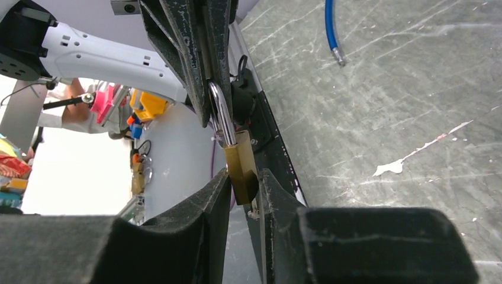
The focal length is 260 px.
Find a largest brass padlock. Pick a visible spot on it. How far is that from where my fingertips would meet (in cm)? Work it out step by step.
Where the fingertips would meet: pixel (245, 173), depth ≈ 14.9 cm
Largest brass padlock: pixel (239, 156), depth ≈ 12.6 cm
Forward = object depth − fingertip depth = 12.6 − 14.9 = -2.3 cm
Right of the fingertips ≈ -0.2 cm
Down from the fingertips ≈ -1.1 cm
Straight-line distance = √(forward² + right² + down²) = √((-2.3)² + (-0.2)² + (-1.1)²) = 2.6 cm
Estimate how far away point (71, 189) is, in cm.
214.4
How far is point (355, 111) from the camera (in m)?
0.360
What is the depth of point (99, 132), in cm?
139.2
